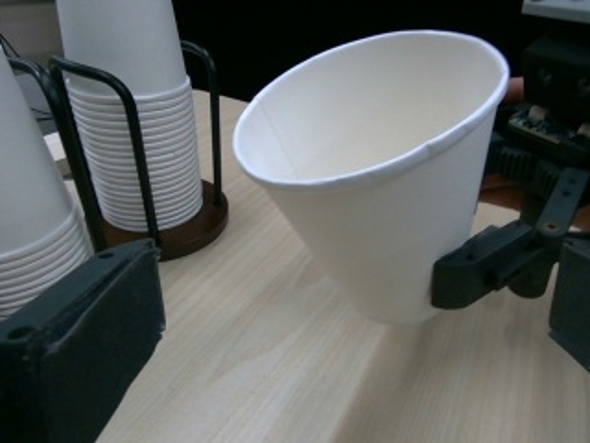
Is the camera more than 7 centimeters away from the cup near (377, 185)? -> yes
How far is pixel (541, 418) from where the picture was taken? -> approximately 20.4 centimeters
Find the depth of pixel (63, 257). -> approximately 23.1 centimeters
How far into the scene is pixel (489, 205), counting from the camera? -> approximately 37.3 centimeters
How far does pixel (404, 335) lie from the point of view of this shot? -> approximately 24.6 centimeters
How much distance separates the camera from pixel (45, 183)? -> approximately 21.5 centimeters
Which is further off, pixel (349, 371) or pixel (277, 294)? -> pixel (277, 294)
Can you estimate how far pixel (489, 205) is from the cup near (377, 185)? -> approximately 32.3 centimeters
